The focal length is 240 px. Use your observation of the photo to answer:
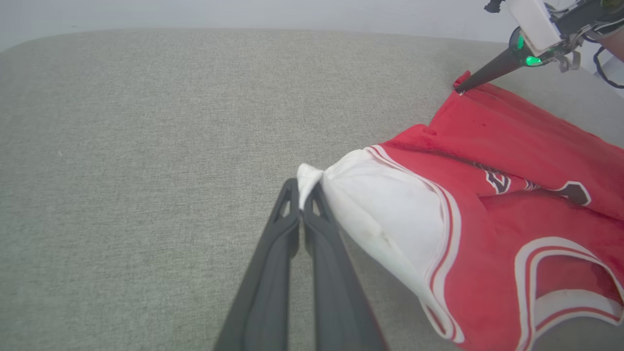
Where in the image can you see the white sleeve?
(380, 204)

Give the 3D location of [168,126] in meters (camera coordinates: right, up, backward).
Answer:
(-0.137, 0.040, -0.226)

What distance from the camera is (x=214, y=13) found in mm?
483

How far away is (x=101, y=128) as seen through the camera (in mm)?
217

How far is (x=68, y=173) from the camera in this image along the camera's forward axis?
0.19 metres

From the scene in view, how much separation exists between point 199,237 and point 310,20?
524mm

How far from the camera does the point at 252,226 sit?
186 mm

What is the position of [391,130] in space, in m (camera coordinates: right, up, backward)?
(0.085, 0.040, -0.258)

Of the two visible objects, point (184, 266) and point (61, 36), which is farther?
point (61, 36)

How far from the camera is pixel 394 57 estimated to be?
1.164 ft

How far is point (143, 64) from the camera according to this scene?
0.28 meters

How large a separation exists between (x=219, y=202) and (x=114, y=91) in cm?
18.1

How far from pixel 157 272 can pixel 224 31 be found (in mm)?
332

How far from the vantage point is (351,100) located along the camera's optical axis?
278 mm

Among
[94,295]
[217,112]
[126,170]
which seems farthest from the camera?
[217,112]

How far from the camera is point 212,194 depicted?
19.4 cm

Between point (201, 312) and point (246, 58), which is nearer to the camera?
point (201, 312)

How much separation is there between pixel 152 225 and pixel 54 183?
3.79 inches
